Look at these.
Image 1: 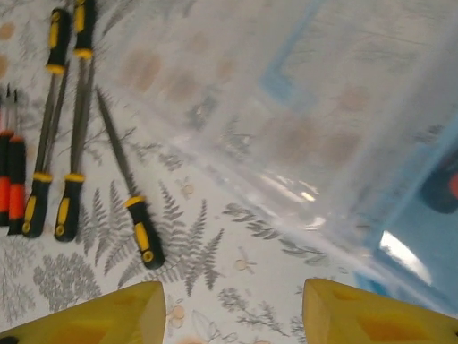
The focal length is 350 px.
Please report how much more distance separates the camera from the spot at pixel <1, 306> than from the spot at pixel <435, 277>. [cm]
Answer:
Approximately 10.8 cm
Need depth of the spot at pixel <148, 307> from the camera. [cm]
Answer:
Approximately 7.7 cm
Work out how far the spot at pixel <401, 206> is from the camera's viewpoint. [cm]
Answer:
Approximately 24.1 cm
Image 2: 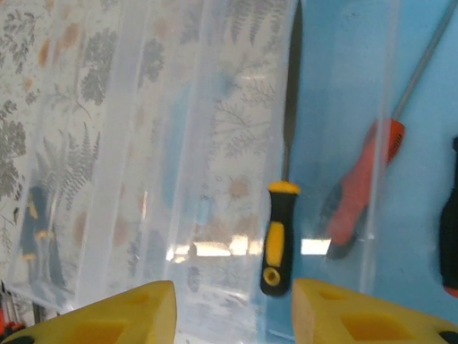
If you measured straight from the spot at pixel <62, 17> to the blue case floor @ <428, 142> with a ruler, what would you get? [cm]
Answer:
Approximately 44.0 cm
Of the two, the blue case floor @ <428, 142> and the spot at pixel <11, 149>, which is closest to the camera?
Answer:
The blue case floor @ <428, 142>
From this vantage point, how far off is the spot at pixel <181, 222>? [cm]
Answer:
Approximately 31.8 cm
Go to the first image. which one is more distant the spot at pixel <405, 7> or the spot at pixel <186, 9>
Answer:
The spot at pixel <186, 9>
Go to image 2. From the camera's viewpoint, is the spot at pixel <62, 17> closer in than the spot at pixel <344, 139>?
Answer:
No
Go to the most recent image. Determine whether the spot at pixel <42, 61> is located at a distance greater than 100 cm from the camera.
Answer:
No
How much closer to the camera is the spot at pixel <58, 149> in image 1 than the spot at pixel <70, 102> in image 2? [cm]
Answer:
7.6 cm
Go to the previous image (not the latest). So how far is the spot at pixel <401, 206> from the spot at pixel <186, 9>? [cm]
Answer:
Approximately 23.6 cm
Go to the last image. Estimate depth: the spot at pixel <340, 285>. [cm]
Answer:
Approximately 25.1 cm
